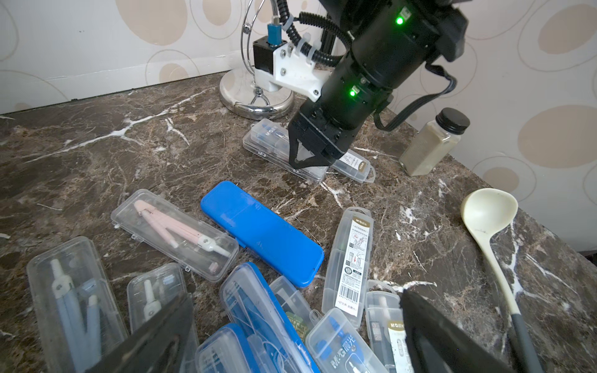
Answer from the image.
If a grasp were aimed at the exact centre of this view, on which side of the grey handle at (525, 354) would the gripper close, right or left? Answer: left
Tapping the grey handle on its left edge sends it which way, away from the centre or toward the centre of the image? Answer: away from the centre
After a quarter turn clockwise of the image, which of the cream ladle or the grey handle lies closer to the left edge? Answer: the grey handle
